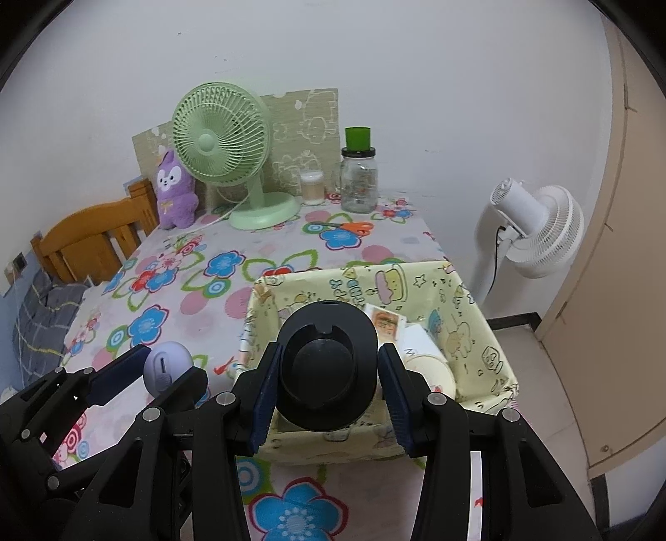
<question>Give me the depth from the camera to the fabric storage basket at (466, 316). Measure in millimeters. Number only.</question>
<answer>200</answer>
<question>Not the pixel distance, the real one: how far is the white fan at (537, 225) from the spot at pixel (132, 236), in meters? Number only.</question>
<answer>1.213</answer>
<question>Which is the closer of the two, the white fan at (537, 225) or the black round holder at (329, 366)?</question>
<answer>black round holder</answer>
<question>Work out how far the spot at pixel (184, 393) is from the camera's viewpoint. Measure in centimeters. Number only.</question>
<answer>10.5</answer>
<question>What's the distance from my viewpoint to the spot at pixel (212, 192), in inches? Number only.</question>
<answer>25.0</answer>
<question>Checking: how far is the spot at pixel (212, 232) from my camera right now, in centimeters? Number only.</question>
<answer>53.5</answer>
